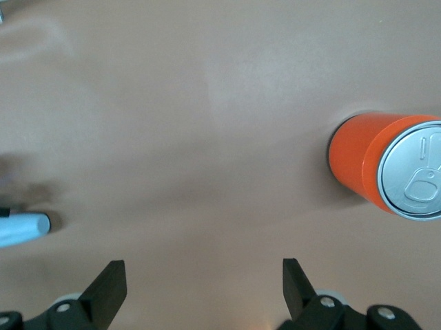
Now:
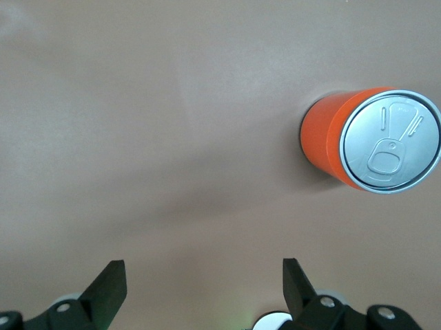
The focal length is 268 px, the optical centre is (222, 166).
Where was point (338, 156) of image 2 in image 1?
[375, 182]
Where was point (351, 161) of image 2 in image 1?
[388, 188]
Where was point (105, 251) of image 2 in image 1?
[127, 256]
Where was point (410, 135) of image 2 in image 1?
out of view
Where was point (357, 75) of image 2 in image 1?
[389, 94]
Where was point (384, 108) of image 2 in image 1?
[424, 137]
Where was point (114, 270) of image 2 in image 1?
on the gripper
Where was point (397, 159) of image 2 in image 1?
[435, 187]
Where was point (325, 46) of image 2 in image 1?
[359, 64]
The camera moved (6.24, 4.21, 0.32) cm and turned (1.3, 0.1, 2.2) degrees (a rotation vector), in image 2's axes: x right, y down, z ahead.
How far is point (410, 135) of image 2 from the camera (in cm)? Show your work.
Same point in image 1: out of view, so can't triangulate
Estimated depth ≈ 41.1 cm
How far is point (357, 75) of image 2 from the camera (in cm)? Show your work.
Same point in image 1: (389, 94)
Lens distortion: small
Corrected for the turn = (389, 94) rotated by (-1.3, -0.1, -2.2) degrees = (385, 94)
Shift in x = 385 - 357 = 28 px
Pixels from centre = 385 - 222 = 163 px
Depth = (focal length * move right - pixels from centre * move ahead) / shift = (268 * 6.24 - 163 * 0.32) / 28 = (1672.32 - 52.16) / 28 = 1620.16 / 28 = 57.9 cm
